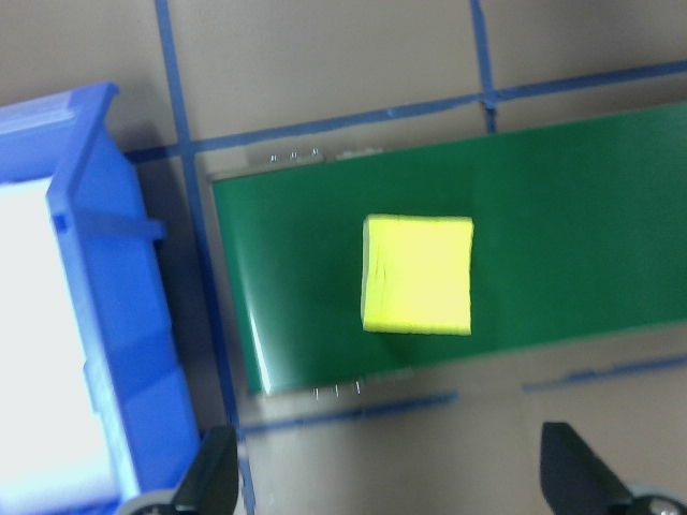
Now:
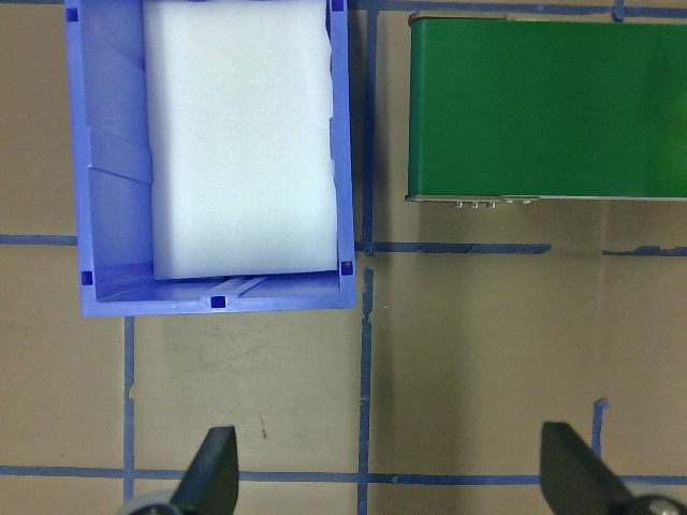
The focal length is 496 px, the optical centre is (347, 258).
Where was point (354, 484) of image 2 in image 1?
out of view
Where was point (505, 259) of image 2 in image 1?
[404, 417]
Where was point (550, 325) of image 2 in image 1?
[475, 487]
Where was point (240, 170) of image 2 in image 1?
[57, 380]
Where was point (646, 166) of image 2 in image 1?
[536, 307]
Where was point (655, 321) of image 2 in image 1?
[603, 459]
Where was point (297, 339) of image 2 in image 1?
out of view
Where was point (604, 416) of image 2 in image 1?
out of view
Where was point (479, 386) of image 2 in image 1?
out of view
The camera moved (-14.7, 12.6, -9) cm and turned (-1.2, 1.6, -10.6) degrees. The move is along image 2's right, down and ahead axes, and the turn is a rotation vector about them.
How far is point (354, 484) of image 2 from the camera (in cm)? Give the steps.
Same point in image 1: out of view, so can't triangulate
Depth by eye ≈ 51.0 cm
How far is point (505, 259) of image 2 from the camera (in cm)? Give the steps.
Same point in image 1: (404, 417)
Lens distortion: small
With the camera's turn undone = (404, 417) rotated by (1.2, -1.6, 10.6) degrees = (361, 412)
Parallax in y = 412 - 259 = 153 px
Pixels from centre = 412 - 258 = 154 px
Depth = (focal length * move down - pixels from centre * move ahead) / parallax = (496 * 12.6 - 154 * (-9)) / 153 = (6249.6 - (-1386)) / 153 = 7635.6 / 153 = 49.9 cm
